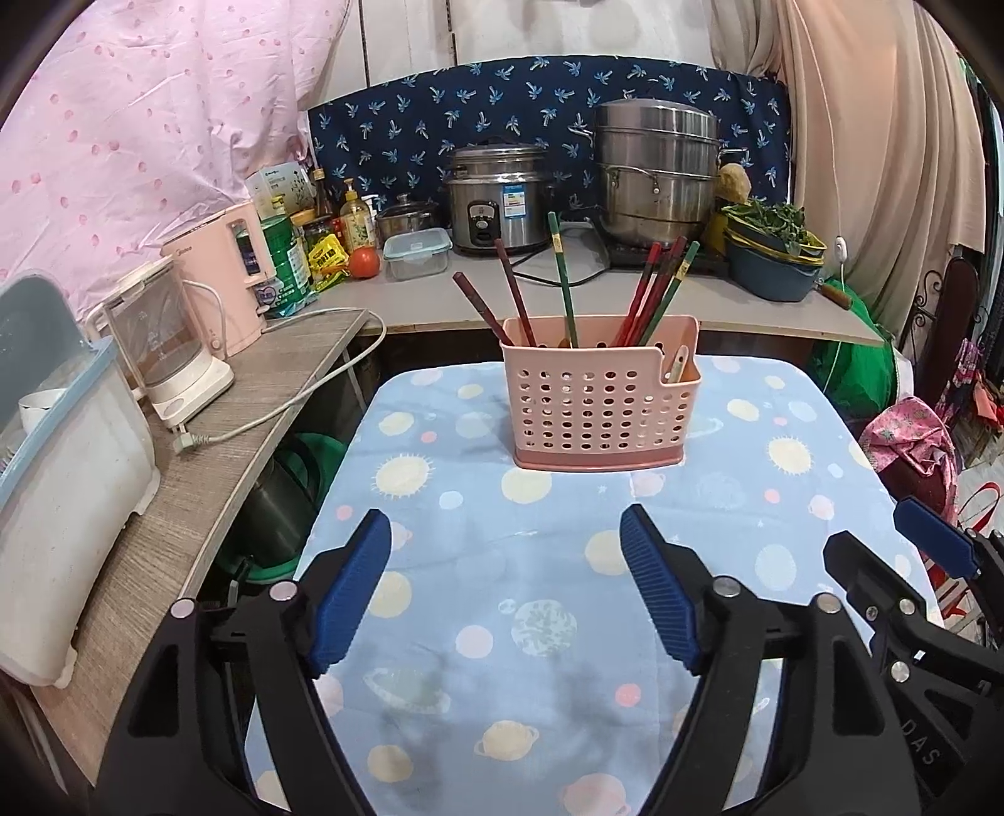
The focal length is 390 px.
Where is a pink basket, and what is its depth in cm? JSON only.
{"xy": [590, 406], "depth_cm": 34.2}
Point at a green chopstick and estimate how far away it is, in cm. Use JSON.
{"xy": [552, 219], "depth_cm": 31.8}
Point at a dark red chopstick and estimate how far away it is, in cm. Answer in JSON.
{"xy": [462, 282], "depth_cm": 27.6}
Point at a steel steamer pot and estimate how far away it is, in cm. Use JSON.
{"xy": [657, 151], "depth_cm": 56.9}
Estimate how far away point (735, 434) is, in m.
0.40
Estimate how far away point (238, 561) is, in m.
0.48
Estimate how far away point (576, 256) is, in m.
0.83
